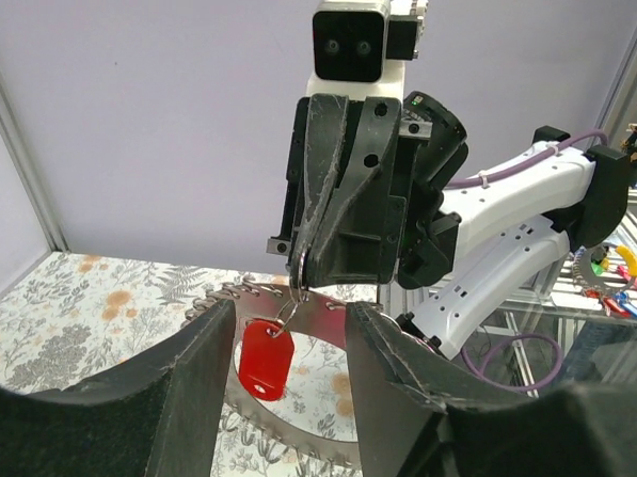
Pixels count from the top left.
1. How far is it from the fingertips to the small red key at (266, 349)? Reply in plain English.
The gap is 2.1 centimeters.
